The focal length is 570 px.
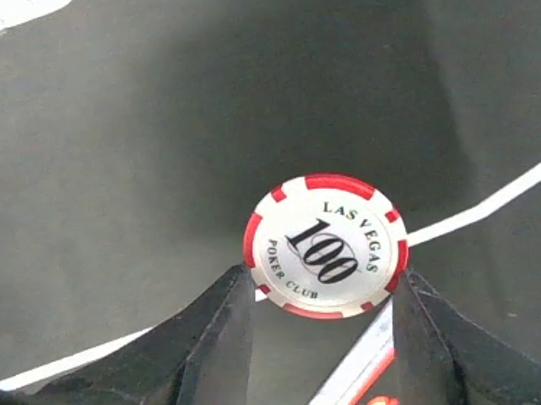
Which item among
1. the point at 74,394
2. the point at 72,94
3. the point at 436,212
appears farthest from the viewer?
the point at 436,212

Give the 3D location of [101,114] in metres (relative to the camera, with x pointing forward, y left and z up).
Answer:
(0.146, 0.041, 0.022)

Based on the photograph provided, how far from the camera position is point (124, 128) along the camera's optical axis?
148 millimetres

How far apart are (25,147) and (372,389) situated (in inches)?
5.25

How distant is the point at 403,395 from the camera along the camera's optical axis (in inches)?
4.76

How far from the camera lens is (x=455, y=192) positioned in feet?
0.540

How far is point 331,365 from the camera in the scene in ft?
0.631

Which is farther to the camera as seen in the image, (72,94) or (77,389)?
(72,94)

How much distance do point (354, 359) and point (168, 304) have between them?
0.214 feet

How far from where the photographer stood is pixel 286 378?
0.193 meters

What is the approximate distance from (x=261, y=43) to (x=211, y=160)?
0.110ft

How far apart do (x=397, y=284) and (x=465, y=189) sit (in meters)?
0.046

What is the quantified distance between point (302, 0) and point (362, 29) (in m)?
0.017

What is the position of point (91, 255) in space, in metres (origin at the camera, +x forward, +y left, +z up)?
(0.164, 0.049, -0.015)

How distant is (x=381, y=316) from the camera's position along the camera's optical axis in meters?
0.183

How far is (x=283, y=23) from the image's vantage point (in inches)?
5.46

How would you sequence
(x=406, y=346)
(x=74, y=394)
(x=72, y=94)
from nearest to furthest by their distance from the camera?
(x=74, y=394)
(x=406, y=346)
(x=72, y=94)

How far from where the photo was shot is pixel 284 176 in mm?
158

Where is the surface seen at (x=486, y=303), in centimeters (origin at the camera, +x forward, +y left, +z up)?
(18.6, -7.4, -3.5)

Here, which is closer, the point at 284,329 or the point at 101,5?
the point at 101,5

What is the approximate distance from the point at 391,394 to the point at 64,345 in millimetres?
109

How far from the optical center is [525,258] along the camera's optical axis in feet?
0.588

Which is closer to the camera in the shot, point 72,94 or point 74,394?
point 74,394
